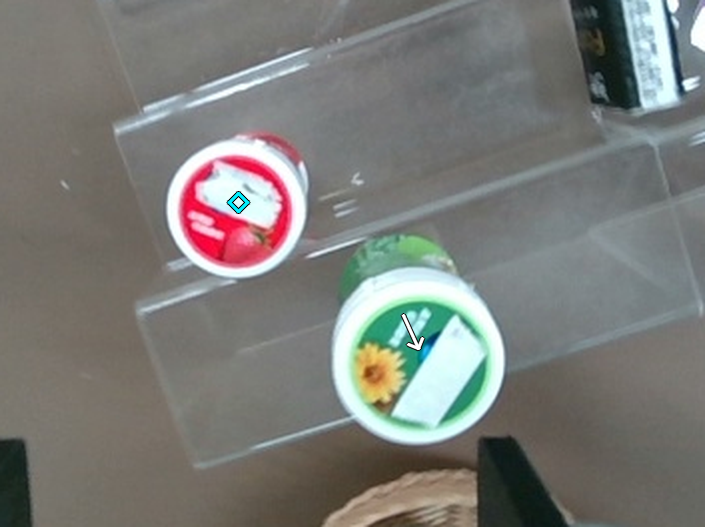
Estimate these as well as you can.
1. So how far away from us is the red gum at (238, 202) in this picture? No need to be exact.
30 centimeters
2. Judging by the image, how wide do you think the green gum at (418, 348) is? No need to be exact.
5 centimeters
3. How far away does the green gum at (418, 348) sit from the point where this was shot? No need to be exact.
24 centimeters
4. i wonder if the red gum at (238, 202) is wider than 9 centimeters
no
